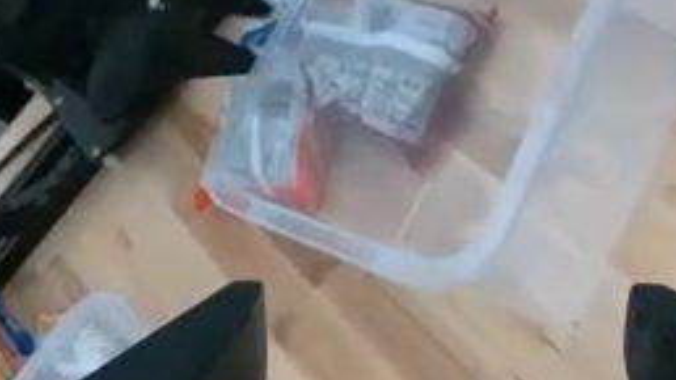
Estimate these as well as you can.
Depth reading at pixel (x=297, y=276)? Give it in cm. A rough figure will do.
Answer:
about 58 centimetres
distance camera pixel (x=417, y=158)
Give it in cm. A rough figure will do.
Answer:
about 56 centimetres
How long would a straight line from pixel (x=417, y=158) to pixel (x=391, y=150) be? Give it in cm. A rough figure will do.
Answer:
about 2 centimetres
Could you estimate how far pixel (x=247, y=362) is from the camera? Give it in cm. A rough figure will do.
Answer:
about 9 centimetres
